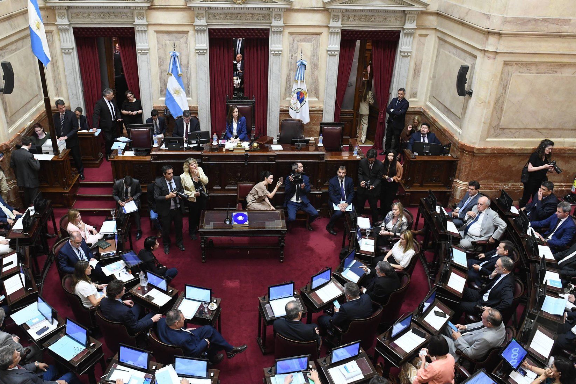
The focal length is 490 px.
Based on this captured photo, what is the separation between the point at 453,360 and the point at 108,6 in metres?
9.23

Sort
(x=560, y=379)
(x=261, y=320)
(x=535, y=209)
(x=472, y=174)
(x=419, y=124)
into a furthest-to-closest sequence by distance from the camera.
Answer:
1. (x=419, y=124)
2. (x=472, y=174)
3. (x=535, y=209)
4. (x=261, y=320)
5. (x=560, y=379)

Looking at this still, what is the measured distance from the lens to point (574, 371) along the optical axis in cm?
471

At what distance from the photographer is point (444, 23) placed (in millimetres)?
10471

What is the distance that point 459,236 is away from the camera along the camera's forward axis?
7797mm

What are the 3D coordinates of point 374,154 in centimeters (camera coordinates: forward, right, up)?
(861, 152, 66)

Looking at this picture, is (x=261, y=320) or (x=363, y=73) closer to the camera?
(x=261, y=320)

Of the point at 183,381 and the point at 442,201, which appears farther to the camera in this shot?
the point at 442,201

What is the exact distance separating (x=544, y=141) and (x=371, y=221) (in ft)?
10.9

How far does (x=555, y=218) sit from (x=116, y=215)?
706 centimetres

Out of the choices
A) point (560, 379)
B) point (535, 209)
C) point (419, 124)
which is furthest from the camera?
point (419, 124)

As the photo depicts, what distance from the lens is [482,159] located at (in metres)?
9.56

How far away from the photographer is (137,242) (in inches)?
338

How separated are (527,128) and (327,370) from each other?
21.7ft

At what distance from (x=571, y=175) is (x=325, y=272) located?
20.5 ft

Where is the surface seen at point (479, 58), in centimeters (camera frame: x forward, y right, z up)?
(905, 349, 245)

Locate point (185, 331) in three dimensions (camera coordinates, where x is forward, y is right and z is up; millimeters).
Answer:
(5506, -1160, -1569)

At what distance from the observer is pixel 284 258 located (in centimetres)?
837

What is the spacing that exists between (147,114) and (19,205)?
347 centimetres

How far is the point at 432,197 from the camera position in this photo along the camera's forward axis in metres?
8.31

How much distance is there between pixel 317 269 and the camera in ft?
26.6

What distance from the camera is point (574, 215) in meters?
9.31

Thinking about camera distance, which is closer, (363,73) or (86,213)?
(86,213)
